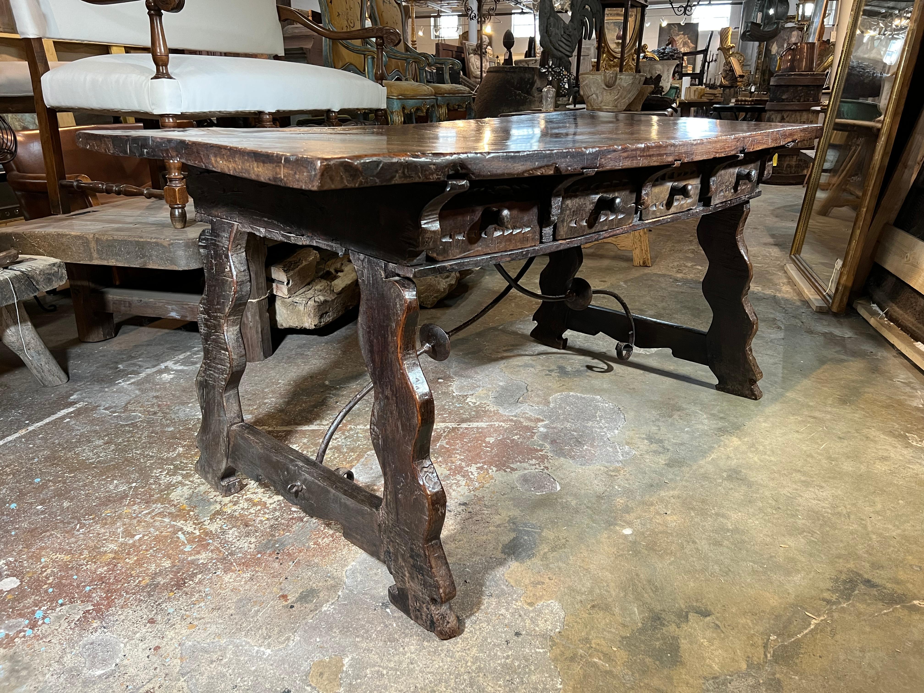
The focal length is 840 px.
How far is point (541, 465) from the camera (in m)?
2.156
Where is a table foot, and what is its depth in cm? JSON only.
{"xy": [405, 450], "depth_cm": 152.8}
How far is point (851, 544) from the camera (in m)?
1.845
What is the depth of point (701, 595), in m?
1.682
